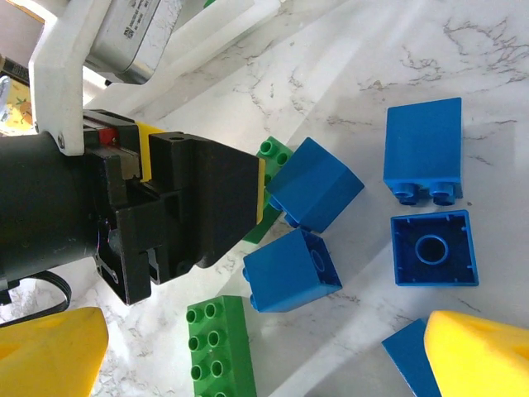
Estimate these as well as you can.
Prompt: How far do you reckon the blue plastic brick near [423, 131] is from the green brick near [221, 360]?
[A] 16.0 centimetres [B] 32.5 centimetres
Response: A

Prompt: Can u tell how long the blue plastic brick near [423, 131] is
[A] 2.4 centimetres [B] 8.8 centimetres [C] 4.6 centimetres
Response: C

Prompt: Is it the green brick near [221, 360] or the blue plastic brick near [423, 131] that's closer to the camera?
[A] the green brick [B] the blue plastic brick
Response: B

